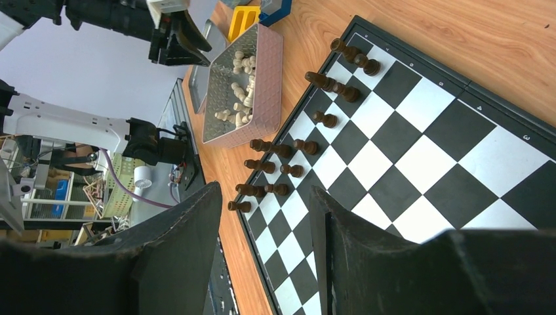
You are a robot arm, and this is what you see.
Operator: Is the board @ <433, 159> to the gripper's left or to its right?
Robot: right
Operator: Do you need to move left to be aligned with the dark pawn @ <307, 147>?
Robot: No.
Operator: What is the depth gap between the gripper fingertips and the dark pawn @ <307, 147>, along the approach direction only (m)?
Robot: 0.135
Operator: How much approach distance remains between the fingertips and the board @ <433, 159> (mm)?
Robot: 60
